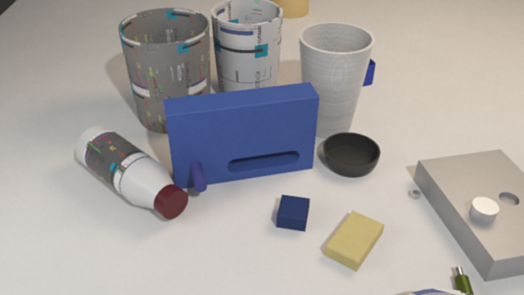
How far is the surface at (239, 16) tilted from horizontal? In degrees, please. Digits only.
88
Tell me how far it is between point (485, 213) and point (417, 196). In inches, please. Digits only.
3
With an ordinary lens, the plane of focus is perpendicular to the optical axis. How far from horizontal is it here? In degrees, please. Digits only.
53
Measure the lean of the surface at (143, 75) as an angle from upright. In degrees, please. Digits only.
3
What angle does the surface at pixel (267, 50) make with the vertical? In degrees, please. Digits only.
2
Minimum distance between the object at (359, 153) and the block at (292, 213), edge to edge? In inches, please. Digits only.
2
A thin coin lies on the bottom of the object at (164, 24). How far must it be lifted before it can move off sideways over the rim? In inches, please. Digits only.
4
